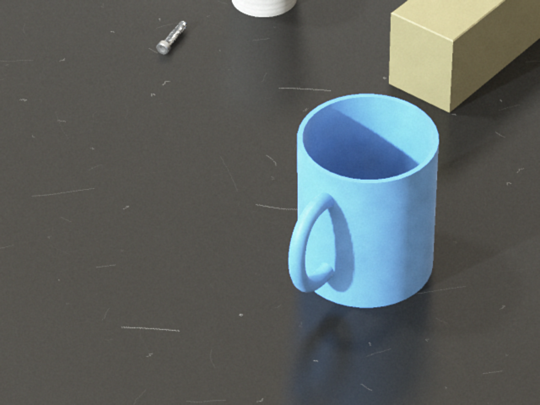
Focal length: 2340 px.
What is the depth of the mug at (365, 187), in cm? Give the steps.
Physical size ≈ 13.2 cm
Edge pixels: (357, 306), (373, 94)
Size in pixels = √((373 − 357)² + (306 − 94)²) = 213 px
Depth = focal length × physical size / size in pixels = 2340 × 13.2 / 213 = 145.0 cm
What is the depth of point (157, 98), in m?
1.616
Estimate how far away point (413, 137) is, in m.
1.455
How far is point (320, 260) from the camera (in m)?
1.444
